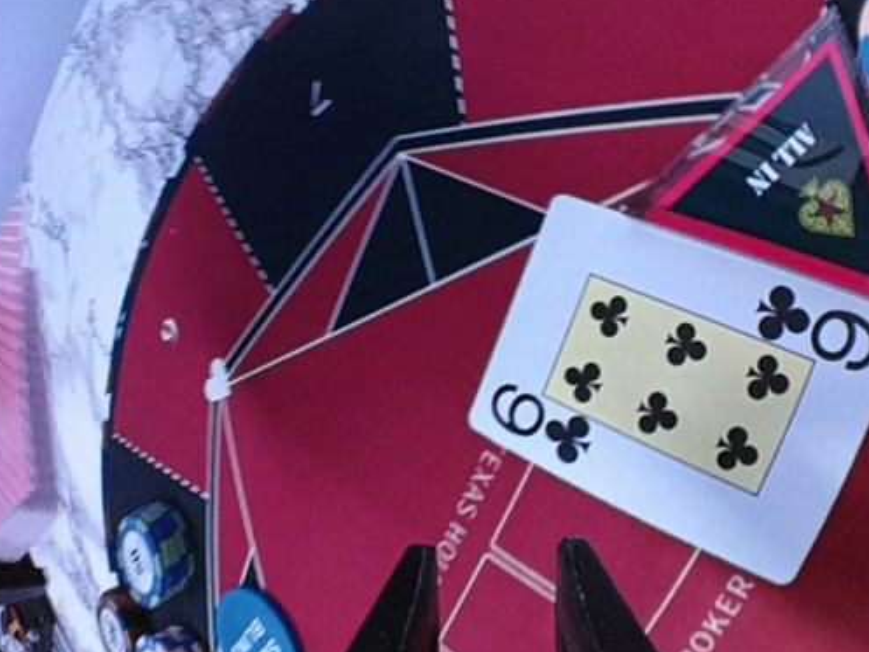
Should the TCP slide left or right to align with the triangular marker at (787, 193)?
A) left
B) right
B)

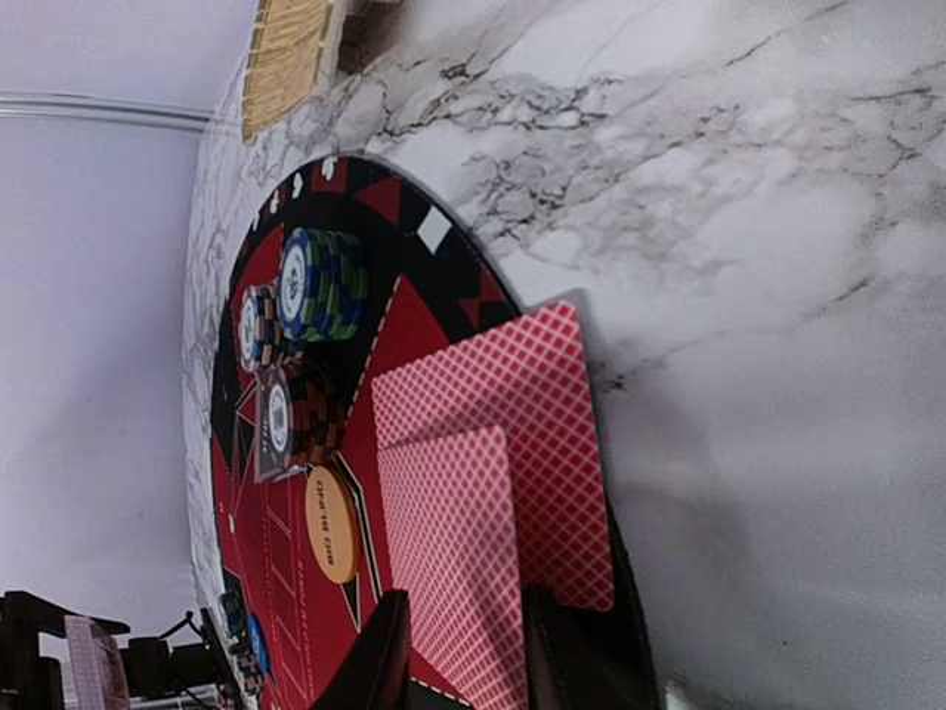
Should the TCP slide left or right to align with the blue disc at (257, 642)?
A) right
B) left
B)

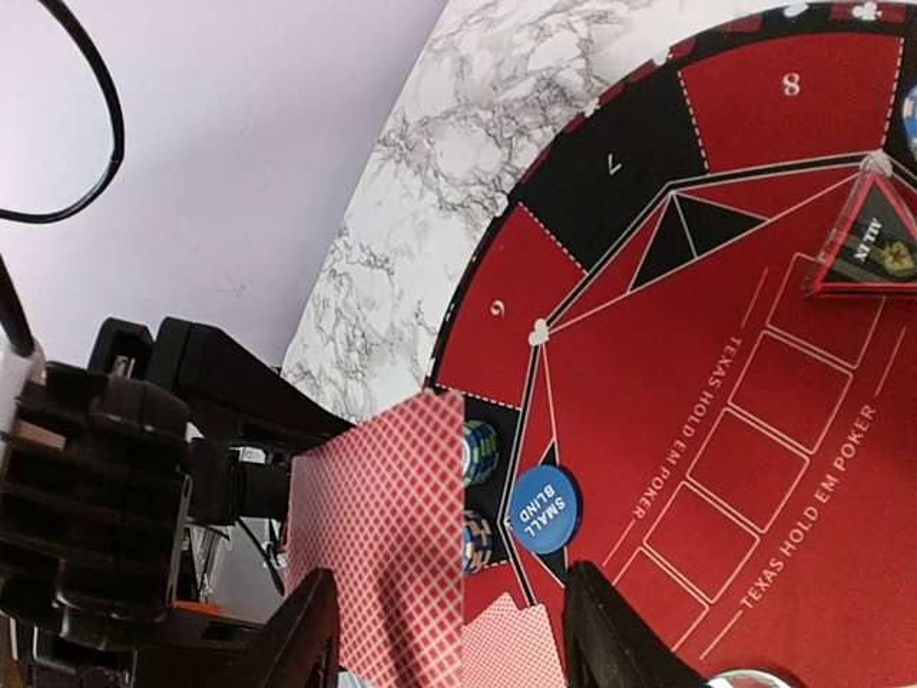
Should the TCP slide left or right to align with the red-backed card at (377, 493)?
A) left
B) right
A)

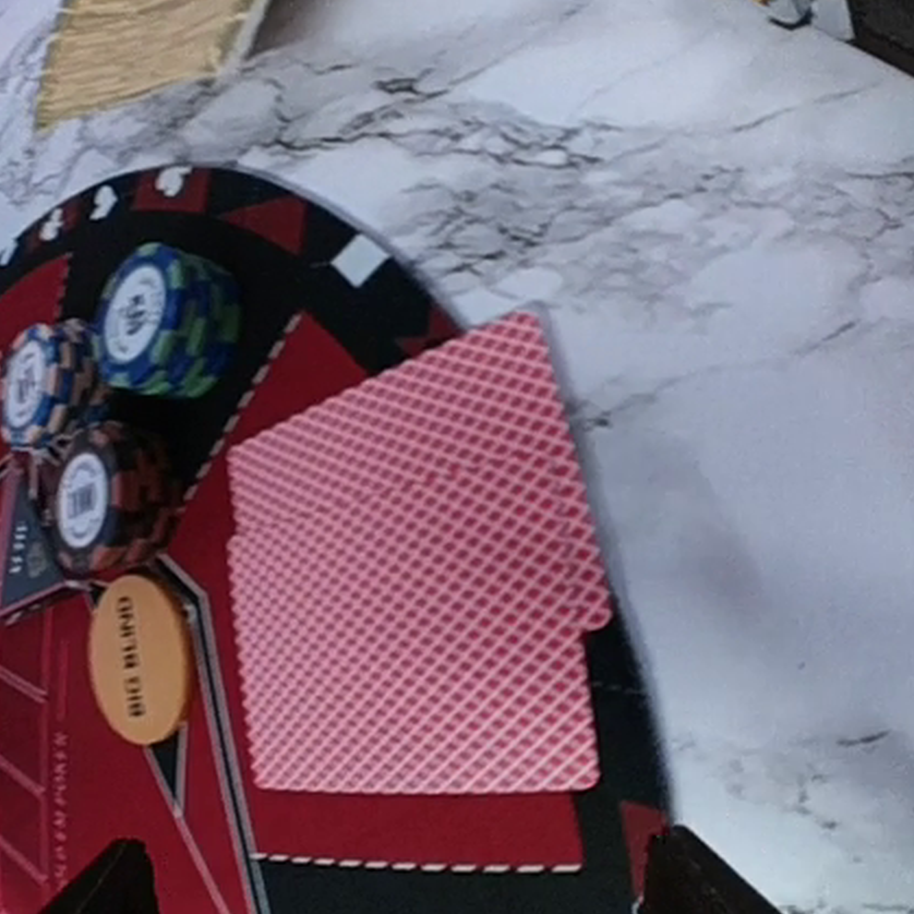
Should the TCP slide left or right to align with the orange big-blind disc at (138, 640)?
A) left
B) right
A)

